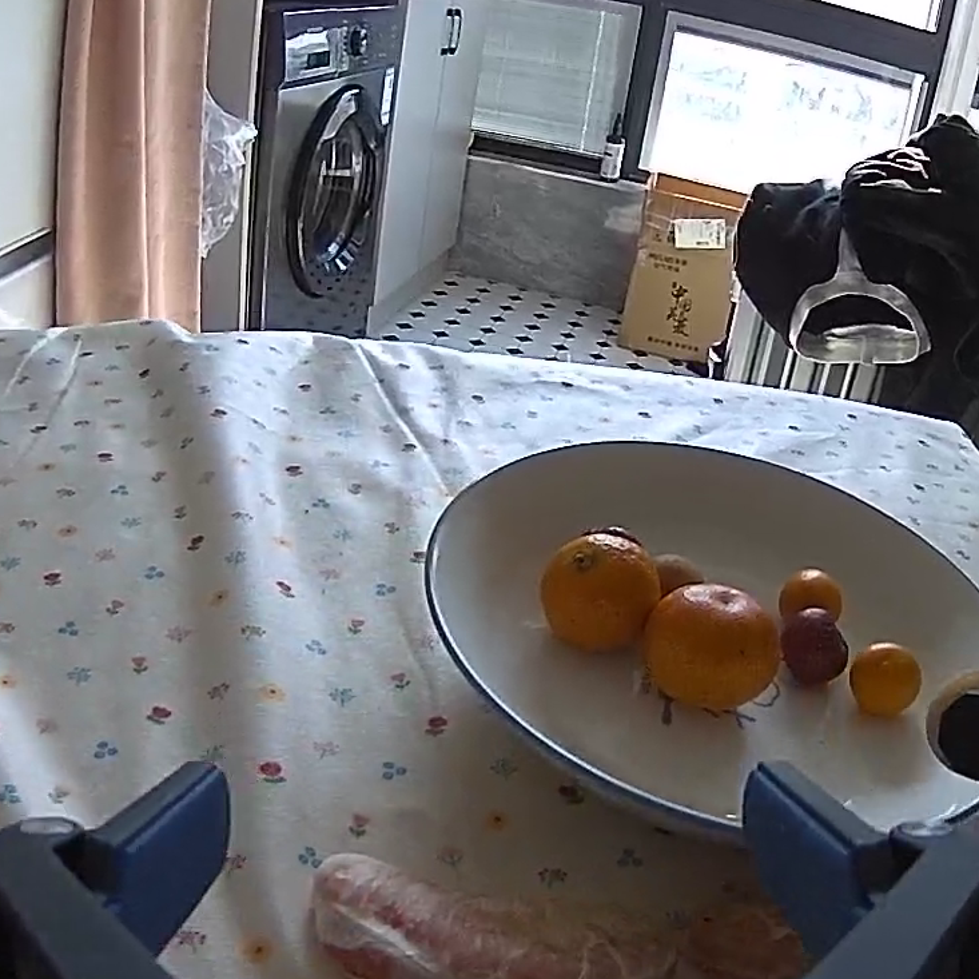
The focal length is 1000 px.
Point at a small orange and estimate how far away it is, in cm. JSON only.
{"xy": [601, 593], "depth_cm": 32.3}
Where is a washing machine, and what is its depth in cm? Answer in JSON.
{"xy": [326, 99], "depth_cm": 173.1}
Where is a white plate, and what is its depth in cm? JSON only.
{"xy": [749, 521], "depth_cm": 39.3}
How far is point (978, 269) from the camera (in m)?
1.111
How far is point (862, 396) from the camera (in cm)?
129.7
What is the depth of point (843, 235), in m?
1.185
